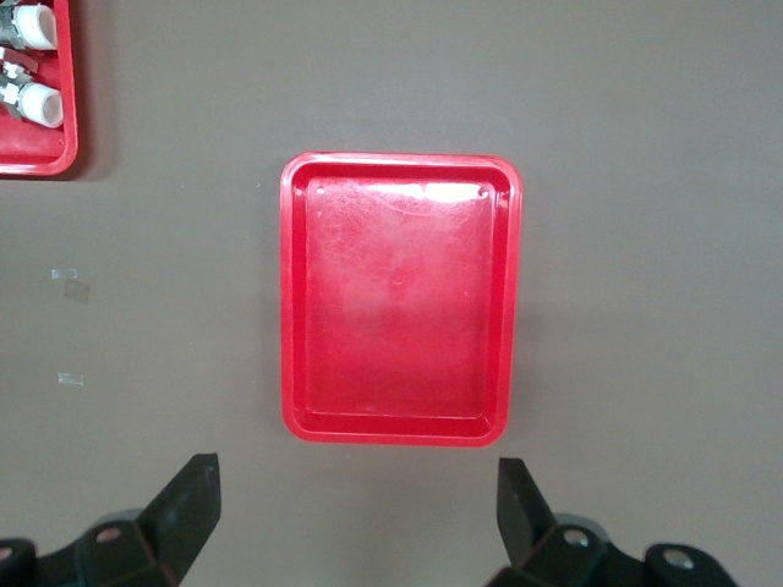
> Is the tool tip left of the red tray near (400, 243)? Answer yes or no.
Yes.
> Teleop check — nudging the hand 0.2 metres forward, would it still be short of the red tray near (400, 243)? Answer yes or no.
Yes.
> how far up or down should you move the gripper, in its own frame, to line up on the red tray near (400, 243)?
The vertical component of the red tray near (400, 243)'s offset from the gripper axis, in the wrist image, is 0.074 metres up.
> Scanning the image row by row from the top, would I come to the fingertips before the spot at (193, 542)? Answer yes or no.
Yes.
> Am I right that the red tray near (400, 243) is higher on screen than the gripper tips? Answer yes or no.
Yes.
